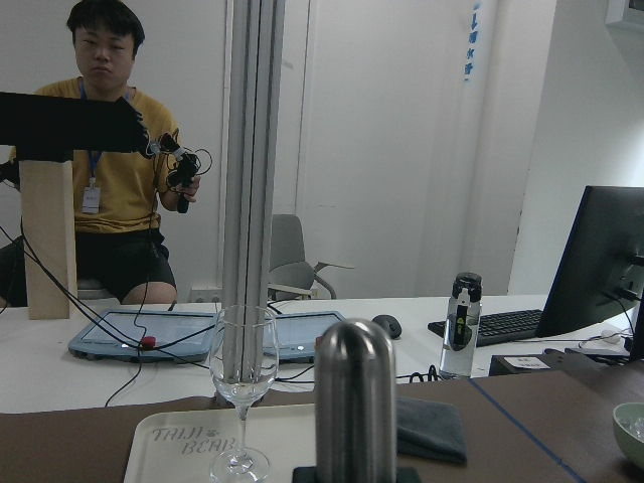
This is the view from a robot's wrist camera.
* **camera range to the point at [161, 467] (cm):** 54.9
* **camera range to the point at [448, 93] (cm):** 284.6
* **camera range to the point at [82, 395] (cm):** 87.1
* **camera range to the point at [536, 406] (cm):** 75.3
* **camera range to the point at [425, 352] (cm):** 116.3
